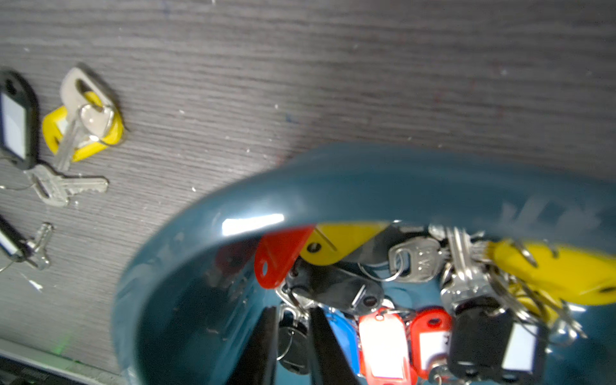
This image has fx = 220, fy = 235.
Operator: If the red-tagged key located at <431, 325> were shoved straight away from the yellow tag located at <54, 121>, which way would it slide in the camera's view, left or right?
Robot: Right.
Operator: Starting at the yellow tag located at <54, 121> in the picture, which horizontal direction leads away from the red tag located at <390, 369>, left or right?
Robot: Left.
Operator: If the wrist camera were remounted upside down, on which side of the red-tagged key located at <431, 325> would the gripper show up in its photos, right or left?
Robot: Right.
